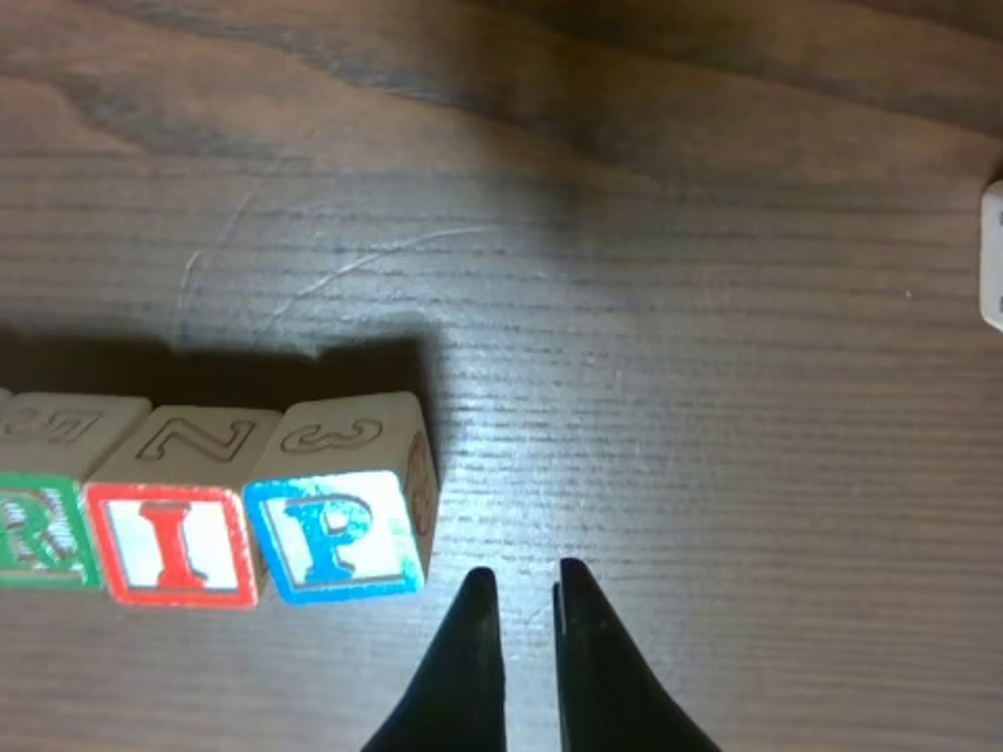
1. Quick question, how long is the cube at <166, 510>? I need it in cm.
4.1 centimeters
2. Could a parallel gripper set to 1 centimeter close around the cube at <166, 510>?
No
